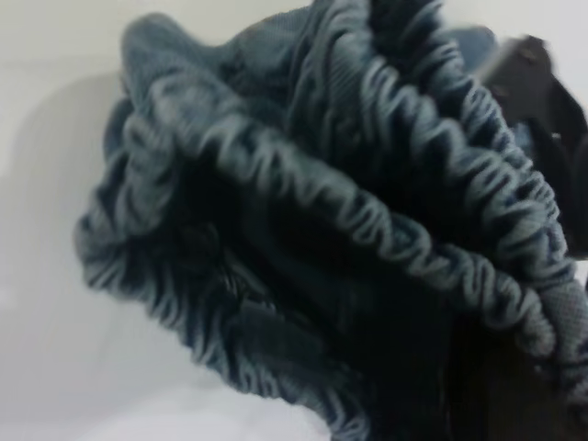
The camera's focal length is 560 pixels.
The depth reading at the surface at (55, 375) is 11.4 in.
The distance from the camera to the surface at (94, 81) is 12.4 in.
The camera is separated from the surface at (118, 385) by 12.0 in.
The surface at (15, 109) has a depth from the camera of 11.5 in.
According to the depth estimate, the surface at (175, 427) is 12.6 in from the camera.
